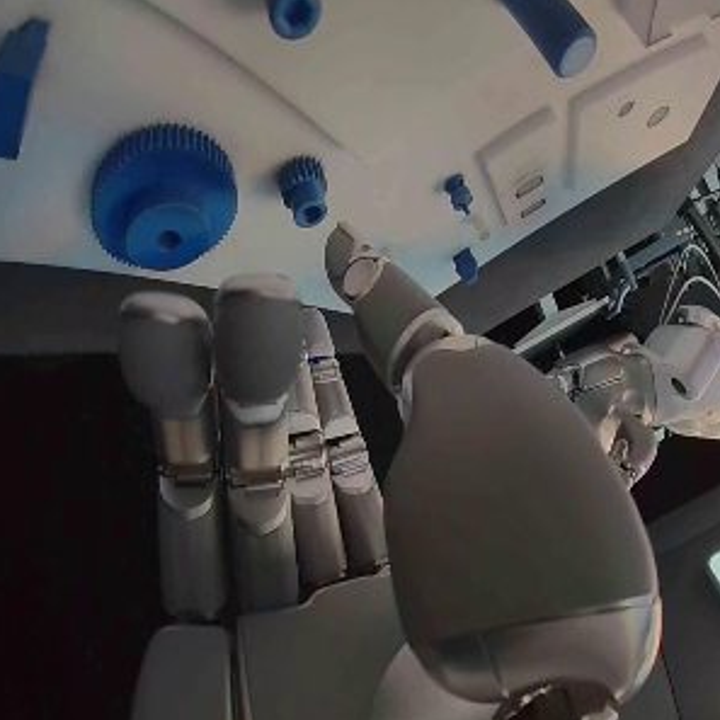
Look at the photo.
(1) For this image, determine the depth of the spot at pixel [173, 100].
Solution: about 9.3 cm
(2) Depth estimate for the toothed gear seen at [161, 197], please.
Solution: about 10.4 cm
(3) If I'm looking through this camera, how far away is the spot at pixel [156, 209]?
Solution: about 10.4 cm
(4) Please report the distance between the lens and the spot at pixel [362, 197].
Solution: about 18.2 cm
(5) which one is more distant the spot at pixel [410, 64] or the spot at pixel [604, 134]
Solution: the spot at pixel [604, 134]
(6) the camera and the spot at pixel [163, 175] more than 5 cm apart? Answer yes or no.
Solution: yes
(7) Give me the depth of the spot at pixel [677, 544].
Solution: about 161.3 cm
